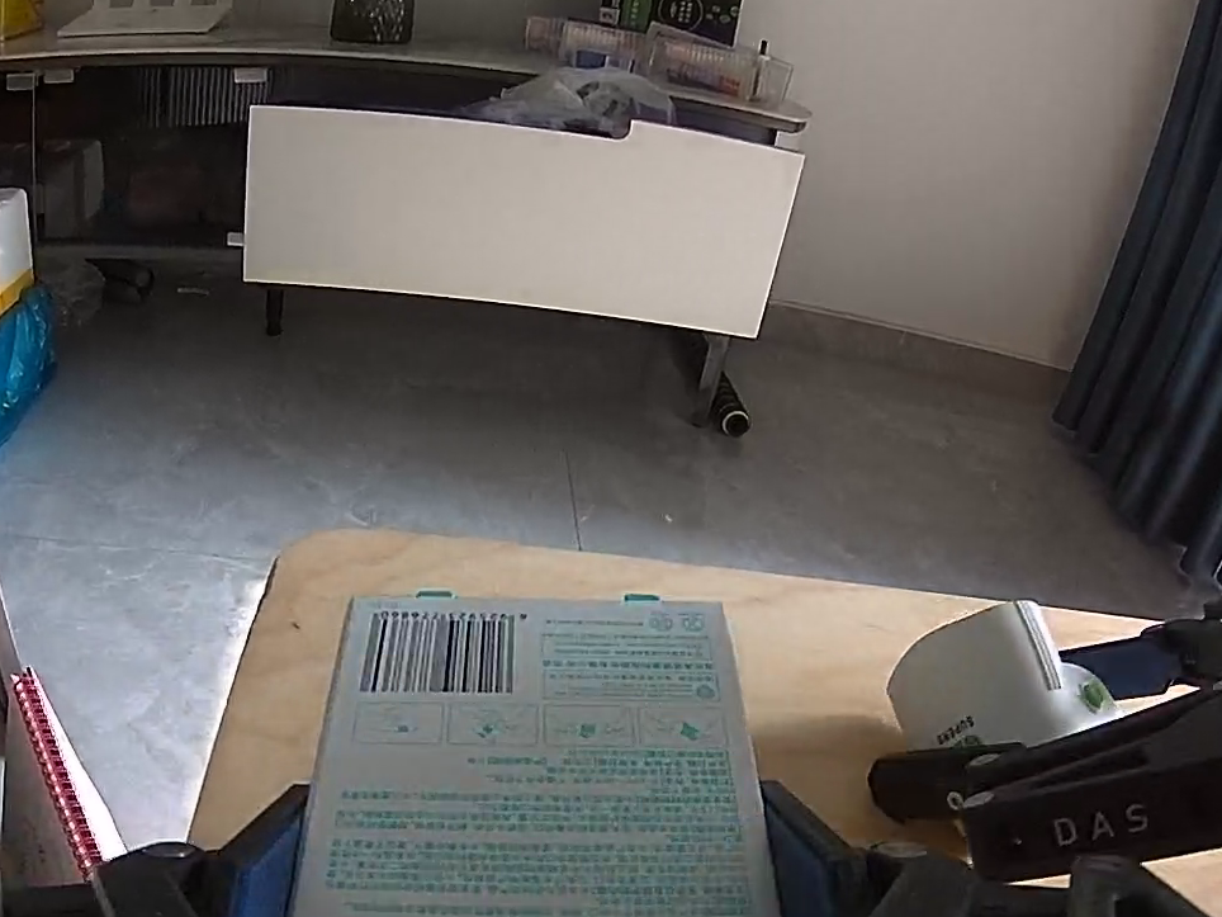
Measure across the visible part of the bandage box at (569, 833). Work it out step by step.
Real size ≈ 6.5 cm
Endpoints: (301, 849), (764, 822)
Apparent size = √((764 − 301)² + (849 − 822)²) = 464 px
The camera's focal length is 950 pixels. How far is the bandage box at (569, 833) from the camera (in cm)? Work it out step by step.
Depth = focal length × real size / apparent size = 950 × 6.5 / 464 = 13.3 cm
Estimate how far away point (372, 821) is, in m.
0.129
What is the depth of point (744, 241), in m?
0.959
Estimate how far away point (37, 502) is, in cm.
89.8
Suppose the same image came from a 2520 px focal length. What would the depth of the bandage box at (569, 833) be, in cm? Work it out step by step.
Depth = focal length × real size / apparent size = 2520 × 6.5 / 464 = 35.3 cm
